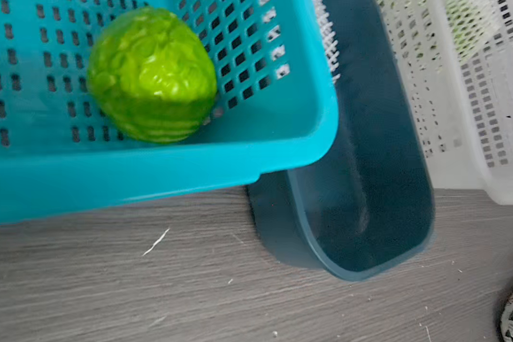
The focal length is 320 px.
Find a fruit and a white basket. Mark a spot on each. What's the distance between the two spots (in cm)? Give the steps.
Fruit: pixel (149, 65), depth ≈ 15.9 cm
White basket: pixel (485, 113), depth ≈ 43.5 cm
Difference across the image ≈ 39.3 cm
Depth difference = 43.5 - 15.9 = 27.6 cm
Distance = √(difference across the image² + depth difference²) = √(39.3² + 27.6²) = 48.0 cm
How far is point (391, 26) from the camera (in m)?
0.326
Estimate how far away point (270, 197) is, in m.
0.220
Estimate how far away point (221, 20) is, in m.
0.209
